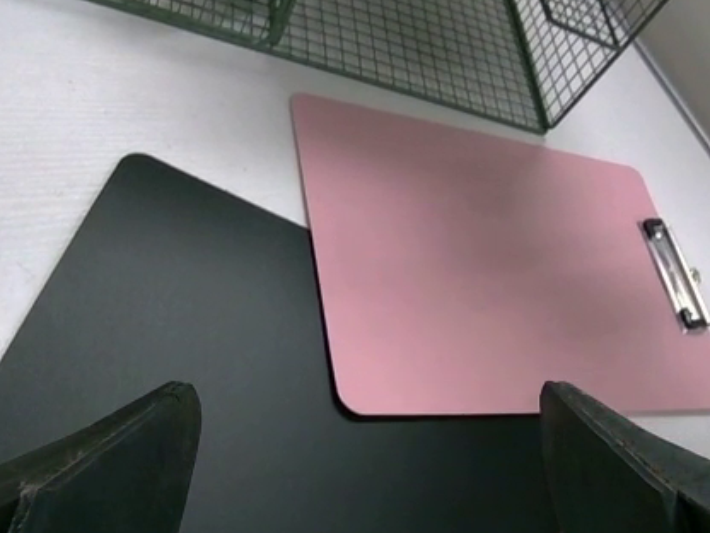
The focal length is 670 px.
- Suppose the gripper grabbed at its current spot and missed the metal clip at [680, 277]; from the camera's view, was the miss to the left or right of the metal clip?
- Left
- Would it be wrong to say the gripper is to the left of the metal clip in the wrist camera image?
- No
- Should the camera swing left or right to bring the pink board at [485, 269] toward the centre of the view?
- Right
- In the picture, is moving to the pink board at [485, 269] from the centre a move towards or away from the left edge?
- Away from
